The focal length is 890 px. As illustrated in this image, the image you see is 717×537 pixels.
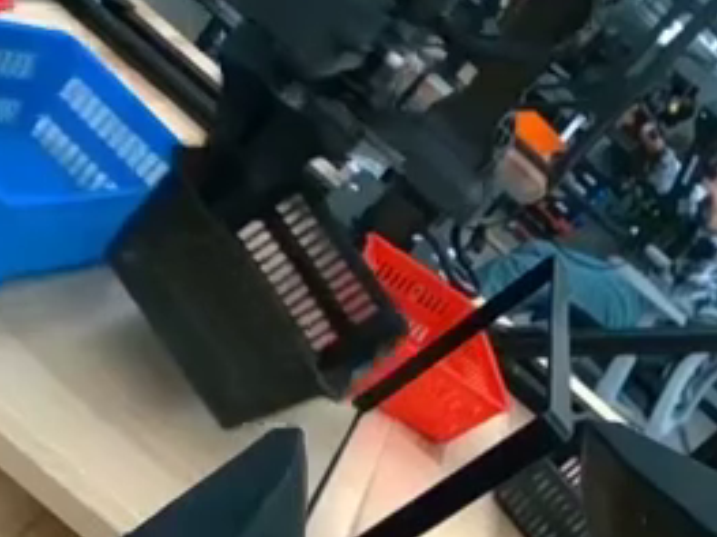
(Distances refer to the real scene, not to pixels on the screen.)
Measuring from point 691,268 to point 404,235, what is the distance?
178.0cm

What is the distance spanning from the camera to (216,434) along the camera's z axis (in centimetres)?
38.3

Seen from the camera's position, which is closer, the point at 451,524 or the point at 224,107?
the point at 224,107

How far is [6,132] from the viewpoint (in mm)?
436

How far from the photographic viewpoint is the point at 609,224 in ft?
7.725

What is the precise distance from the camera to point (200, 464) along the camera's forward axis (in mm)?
356

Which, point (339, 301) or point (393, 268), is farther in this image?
point (393, 268)

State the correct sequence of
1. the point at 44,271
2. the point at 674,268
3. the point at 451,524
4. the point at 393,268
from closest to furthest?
the point at 44,271 < the point at 451,524 < the point at 393,268 < the point at 674,268

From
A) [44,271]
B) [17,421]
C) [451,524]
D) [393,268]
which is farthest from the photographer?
[393,268]

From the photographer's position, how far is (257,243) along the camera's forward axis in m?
0.395

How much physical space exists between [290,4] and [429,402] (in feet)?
1.143

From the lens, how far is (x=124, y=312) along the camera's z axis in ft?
1.320

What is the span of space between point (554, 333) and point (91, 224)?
0.623 ft

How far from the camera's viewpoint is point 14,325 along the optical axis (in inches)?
13.50

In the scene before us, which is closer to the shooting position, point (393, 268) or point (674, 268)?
point (393, 268)

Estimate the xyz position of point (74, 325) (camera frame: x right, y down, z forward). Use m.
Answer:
(-0.119, 0.024, 0.369)

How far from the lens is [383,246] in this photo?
730 millimetres

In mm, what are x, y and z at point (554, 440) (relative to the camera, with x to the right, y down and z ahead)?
(57, 50, 253)

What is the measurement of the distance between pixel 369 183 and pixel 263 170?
17.48 inches

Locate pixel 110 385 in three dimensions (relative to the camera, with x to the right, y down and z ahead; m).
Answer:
(-0.100, 0.048, 0.356)

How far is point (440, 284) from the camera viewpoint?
0.701m

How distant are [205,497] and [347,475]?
0.439m

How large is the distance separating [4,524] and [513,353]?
0.558 m
